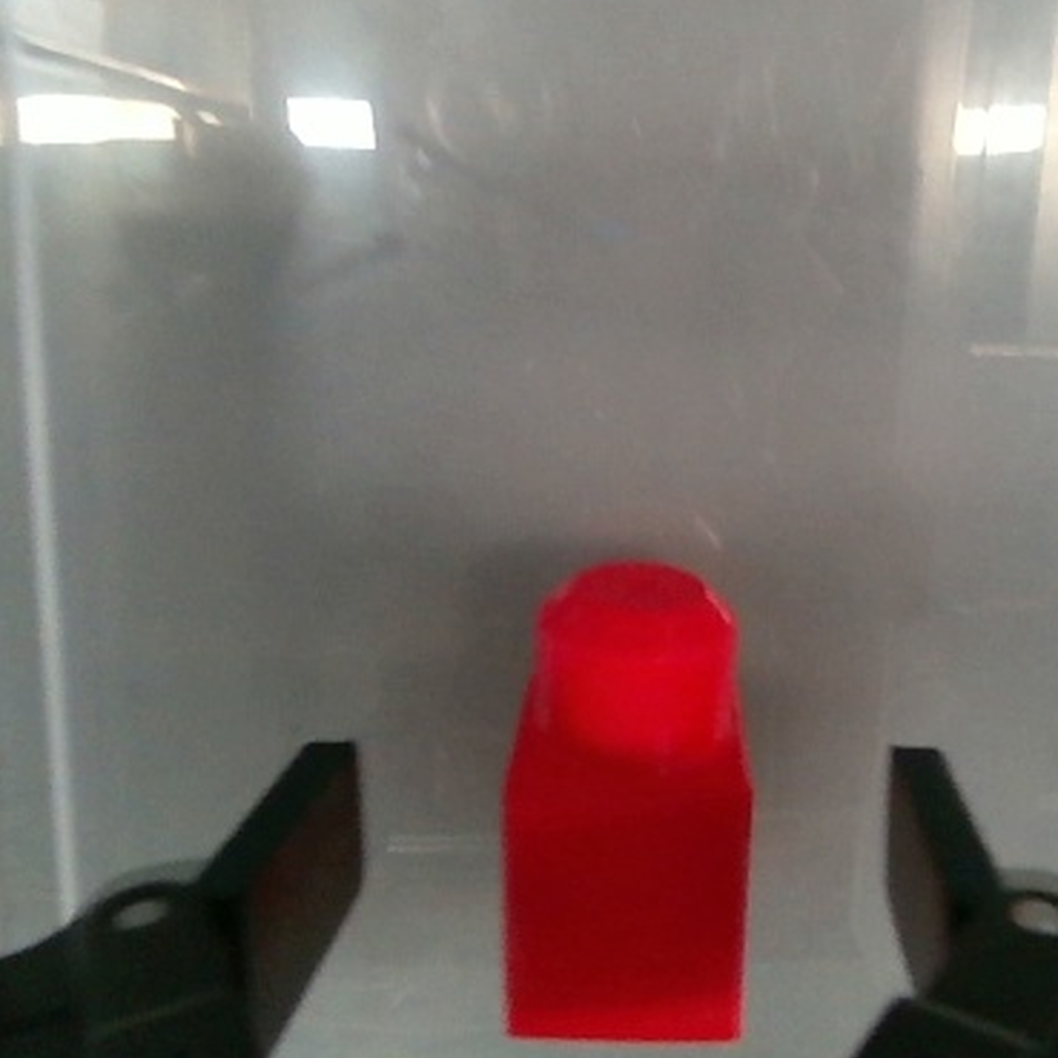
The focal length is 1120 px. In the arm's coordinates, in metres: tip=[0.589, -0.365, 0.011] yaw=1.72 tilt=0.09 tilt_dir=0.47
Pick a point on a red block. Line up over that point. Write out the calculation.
Red block: at (629, 918)
Where the gripper would land: (621, 831)
Gap right in the image ≈ 0.002 m
Gap up in the image ≈ 0.006 m, after correcting for the viewing angle (in raw pixels, the point is below the landing spot)
Image right, in the arm's axes = (cos(yaw), sin(yaw)) = (cos(1.72), sin(1.72)) = (-0.149, 0.989)
Image up, in the arm's axes = (-sin(yaw), cos(yaw)) = (-0.989, -0.149)
Move = gap right × image right + gap up × image up = 0.002 × (-0.149, 0.989) + 0.006 × (-0.989, -0.149) = (-0.006, 0.001) m
Target = tip + move = (0.589, -0.365) + (-0.006, 0.001) = (0.583, -0.364) m
Length of the move = √((-0.006)² + 0.001²) = 0.006 m
Lined up to begin with (within 0.02 m)? 0.006 < 0.02, so yes
